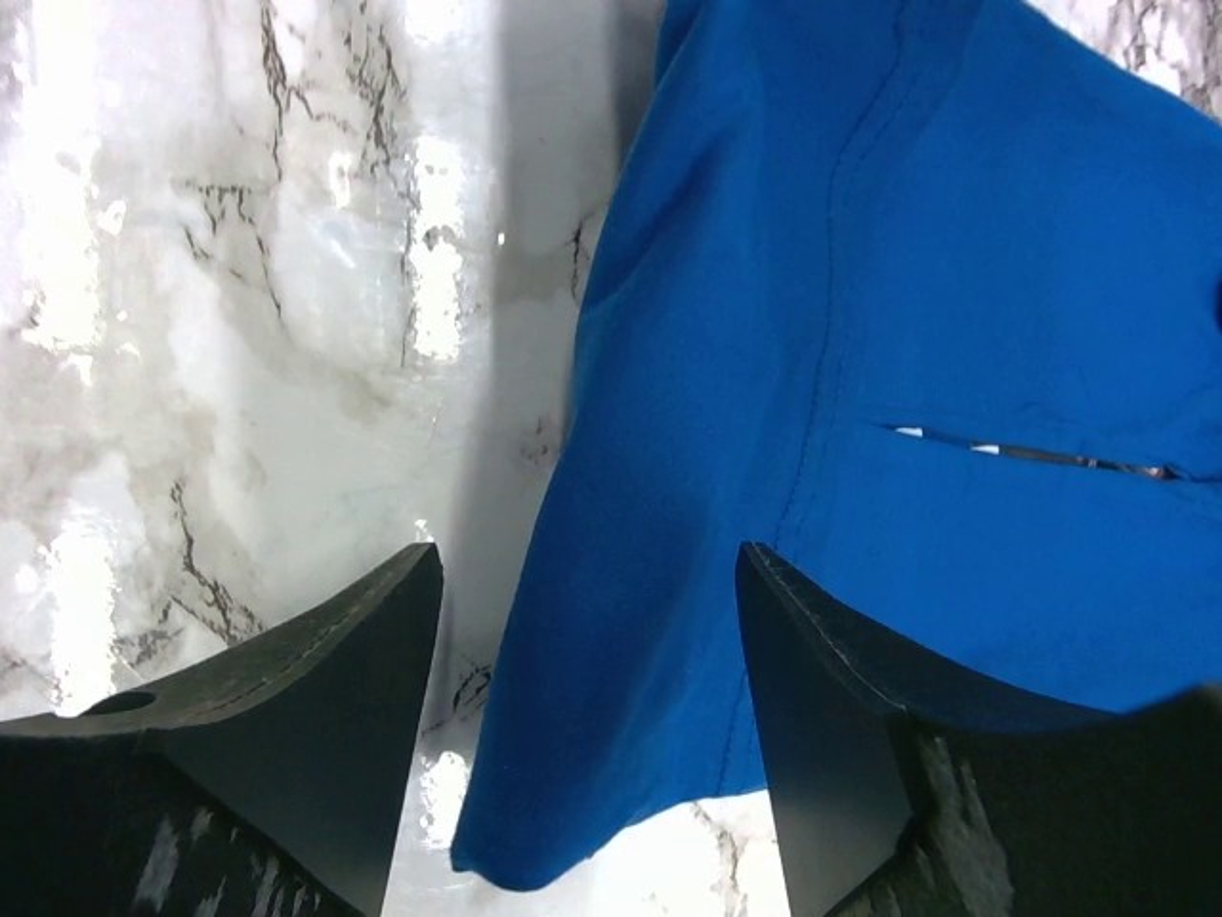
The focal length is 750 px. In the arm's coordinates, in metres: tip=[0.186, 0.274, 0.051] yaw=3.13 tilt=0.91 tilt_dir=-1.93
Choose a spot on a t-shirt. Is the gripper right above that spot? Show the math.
T-shirt: at (917, 383)
Where the gripper would land: (560, 551)
Gap right in the image ≈ 0.120 m
Gap up in the image ≈ 0.040 m
Image right, in the arm's axes = (cos(yaw), sin(yaw)) = (cos(3.13), sin(3.13)) = (-1.000, 0.012)
Image up, in the arm's axes = (-sin(yaw), cos(yaw)) = (-0.012, -1.000)
Move = gap right × image right + gap up × image up = 0.120 × (-1.000, 0.012) + 0.040 × (-0.012, -1.000) = (-0.120, -0.039) m
Target = tip + move = (0.186, 0.274) + (-0.120, -0.039) = (0.066, 0.235) m
Distance to move = √((-0.120)² + (-0.039)²) = 0.126 m
Lined up (within 0.02 m)? 0.126 ≥ 0.02, so no
